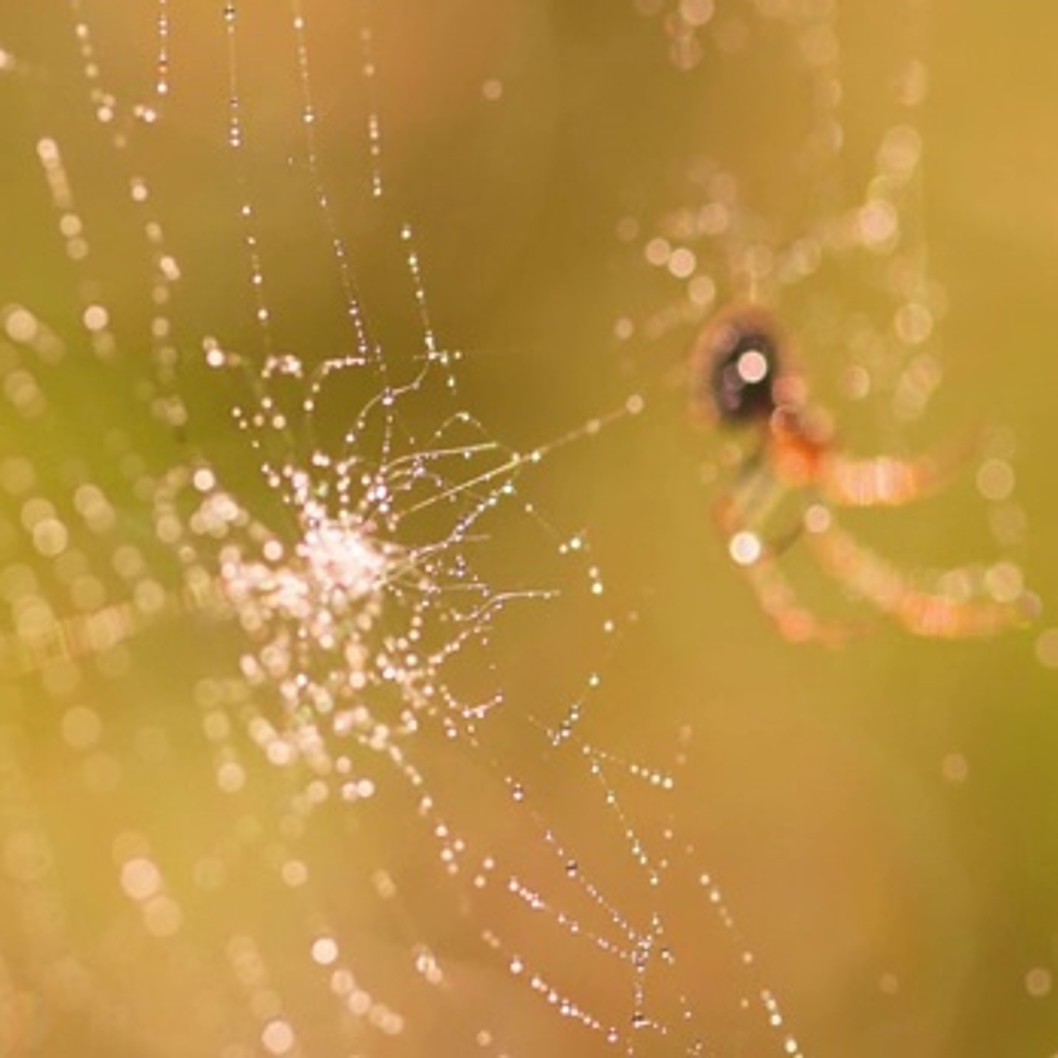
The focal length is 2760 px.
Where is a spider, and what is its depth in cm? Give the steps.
Pixel: (822, 487)
Edges: (697, 345), (937, 633)
Span in the image = √((937 − 697)² + (633 − 345)²) = 375 px
True span ≈ 1.5 cm
Distance from the camera = focal length × true span / span in the image = 2760 × 1.5 / 375 = 11.0 cm
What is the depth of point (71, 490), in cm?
11.3
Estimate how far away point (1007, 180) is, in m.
0.12
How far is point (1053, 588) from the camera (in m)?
0.12
